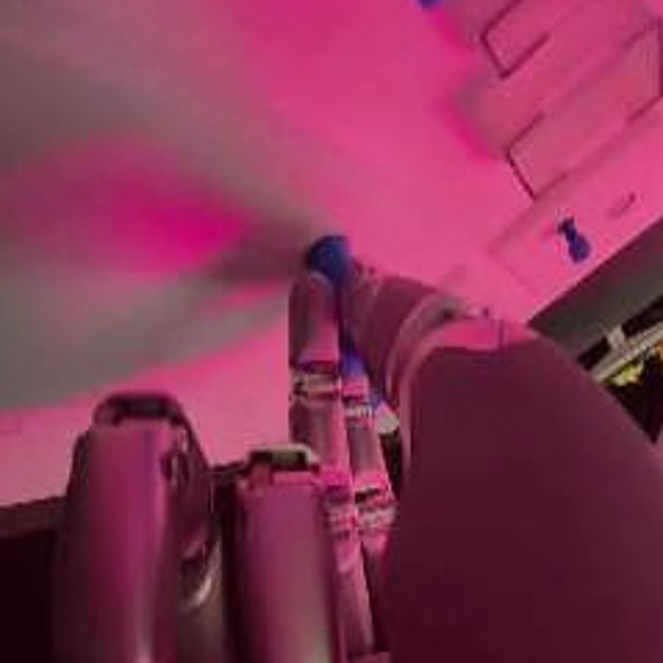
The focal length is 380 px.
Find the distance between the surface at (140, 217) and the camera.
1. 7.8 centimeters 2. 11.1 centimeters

2.

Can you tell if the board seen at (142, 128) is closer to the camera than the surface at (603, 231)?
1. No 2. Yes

2.

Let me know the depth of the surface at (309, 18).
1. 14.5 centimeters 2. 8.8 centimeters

2.

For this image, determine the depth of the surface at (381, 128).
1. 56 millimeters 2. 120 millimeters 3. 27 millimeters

2.

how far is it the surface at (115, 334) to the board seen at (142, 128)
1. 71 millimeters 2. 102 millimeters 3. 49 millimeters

1.

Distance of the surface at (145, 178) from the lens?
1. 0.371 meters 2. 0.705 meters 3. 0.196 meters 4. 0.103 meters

4.

